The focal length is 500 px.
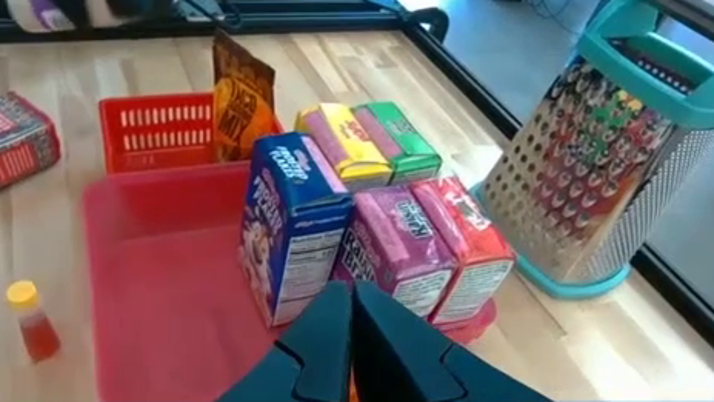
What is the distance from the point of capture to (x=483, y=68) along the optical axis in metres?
2.618

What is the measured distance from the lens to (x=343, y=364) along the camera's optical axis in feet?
0.227

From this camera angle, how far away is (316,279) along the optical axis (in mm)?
337

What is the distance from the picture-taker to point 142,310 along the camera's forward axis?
353 millimetres

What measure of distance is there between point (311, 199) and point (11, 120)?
0.962 feet

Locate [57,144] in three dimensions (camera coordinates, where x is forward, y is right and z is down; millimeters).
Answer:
(424, -265, -51)

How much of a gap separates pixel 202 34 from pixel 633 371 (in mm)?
609

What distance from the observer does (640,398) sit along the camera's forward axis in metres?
0.402

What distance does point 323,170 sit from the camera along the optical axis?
0.312 metres

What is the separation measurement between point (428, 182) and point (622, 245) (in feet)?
0.714

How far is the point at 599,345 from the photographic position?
1.415 feet

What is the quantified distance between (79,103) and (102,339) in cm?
32.1

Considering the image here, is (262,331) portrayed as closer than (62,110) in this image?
Yes

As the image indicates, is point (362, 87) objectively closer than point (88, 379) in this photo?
No

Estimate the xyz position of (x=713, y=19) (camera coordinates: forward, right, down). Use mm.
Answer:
(352, 232, -118)

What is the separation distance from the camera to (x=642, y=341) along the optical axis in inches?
17.55

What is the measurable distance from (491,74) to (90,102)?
234.4 centimetres

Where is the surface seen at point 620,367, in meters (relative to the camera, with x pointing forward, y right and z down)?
(0.419, 0.213, 0.135)

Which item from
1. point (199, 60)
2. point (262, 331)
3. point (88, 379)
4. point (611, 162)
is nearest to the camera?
point (88, 379)

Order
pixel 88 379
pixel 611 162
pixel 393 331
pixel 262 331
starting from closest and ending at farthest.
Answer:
pixel 393 331, pixel 88 379, pixel 262 331, pixel 611 162

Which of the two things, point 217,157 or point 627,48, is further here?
point 217,157

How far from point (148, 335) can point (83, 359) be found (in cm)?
4.4

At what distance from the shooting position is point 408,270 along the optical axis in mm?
274
